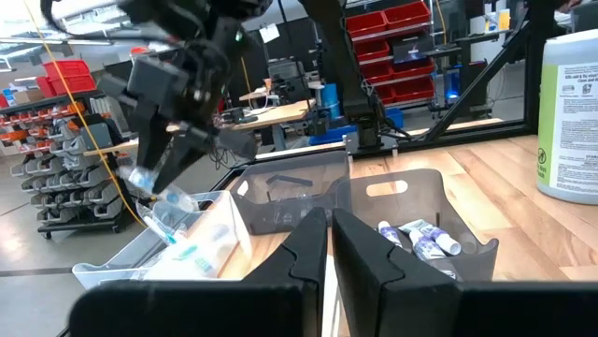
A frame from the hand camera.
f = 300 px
Operator: Would moving the gripper 60 cm in its pointing direction leave it still before the large white bottle near <569, 112>? (yes/no)
Robot: no
Operator: how much to nudge the hand left or right for the large white bottle near <569, 112>
Give it in centimetres. Reply in plain English.
Robot: Roughly 32.6 cm right for the large white bottle near <569, 112>.
